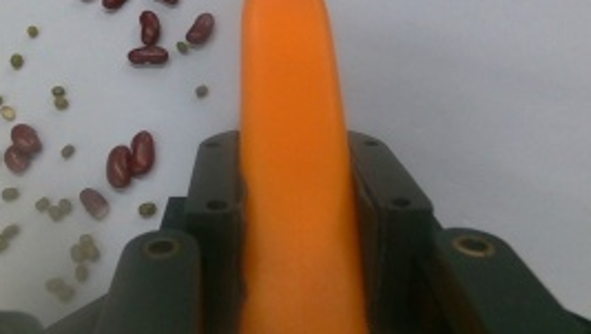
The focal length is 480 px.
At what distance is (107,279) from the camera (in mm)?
149

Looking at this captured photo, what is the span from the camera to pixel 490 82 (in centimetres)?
19.2

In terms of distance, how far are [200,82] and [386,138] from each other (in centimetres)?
7.3

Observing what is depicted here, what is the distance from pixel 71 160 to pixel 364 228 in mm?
124

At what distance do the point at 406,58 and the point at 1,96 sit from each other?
0.159 meters

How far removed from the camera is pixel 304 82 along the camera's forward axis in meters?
0.082

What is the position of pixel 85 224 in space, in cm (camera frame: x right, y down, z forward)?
(-7.1, 1.9, 15.6)

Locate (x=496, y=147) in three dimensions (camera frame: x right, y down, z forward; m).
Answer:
(0.071, -0.007, 0.180)

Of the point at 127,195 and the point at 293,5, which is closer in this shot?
the point at 293,5

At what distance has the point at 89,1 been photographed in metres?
0.197

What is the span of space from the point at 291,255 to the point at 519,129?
5.29 inches

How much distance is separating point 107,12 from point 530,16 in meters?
0.178

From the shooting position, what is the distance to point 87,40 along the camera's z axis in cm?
18.8

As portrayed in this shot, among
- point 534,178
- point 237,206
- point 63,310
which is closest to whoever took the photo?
point 237,206

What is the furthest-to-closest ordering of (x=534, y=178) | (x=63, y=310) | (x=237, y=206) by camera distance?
1. (x=534, y=178)
2. (x=63, y=310)
3. (x=237, y=206)

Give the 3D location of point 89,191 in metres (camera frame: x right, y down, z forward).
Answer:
(-0.071, 0.008, 0.160)

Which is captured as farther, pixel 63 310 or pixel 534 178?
pixel 534 178

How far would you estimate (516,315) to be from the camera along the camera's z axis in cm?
5.9

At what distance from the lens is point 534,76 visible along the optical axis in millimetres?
194

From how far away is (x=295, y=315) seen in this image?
7.7cm

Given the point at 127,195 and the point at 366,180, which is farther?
the point at 127,195

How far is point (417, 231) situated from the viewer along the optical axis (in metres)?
0.077

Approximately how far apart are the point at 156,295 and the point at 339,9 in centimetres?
16.9
